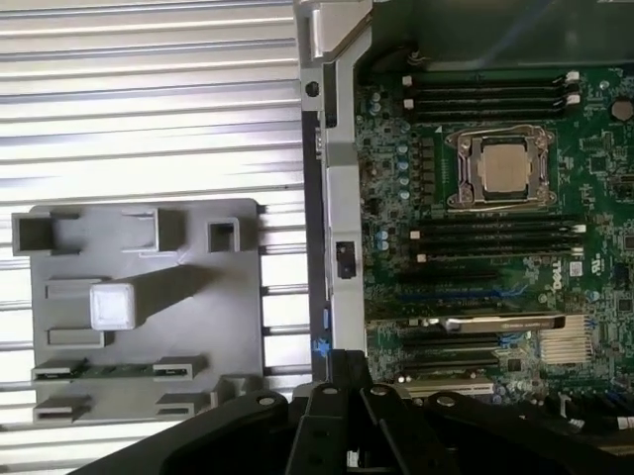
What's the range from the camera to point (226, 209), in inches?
Looks like 14.5 in.
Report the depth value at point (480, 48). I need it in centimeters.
Roughly 32.0 cm.
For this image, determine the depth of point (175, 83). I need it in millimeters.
375 mm or so.
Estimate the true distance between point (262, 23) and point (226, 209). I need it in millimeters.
Estimated: 183 mm.
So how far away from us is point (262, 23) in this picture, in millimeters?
372 mm from the camera.
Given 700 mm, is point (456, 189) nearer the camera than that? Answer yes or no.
Yes
